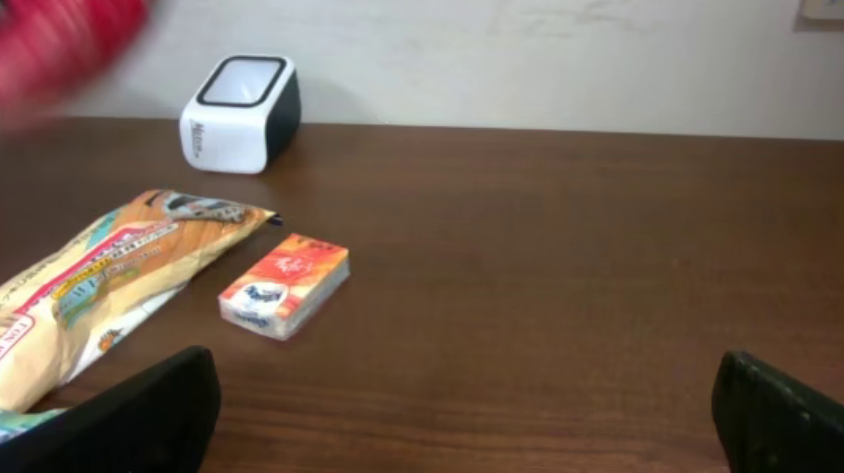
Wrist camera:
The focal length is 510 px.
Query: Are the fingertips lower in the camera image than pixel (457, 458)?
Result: No.
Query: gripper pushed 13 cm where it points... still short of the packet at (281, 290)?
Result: Yes.
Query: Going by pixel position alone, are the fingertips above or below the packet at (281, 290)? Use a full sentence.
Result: The fingertips appear below the packet at (281, 290) in the frame.
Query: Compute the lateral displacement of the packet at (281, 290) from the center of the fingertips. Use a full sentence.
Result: The lateral move that lines the hand up with the packet at (281, 290) is 11.9 cm left.
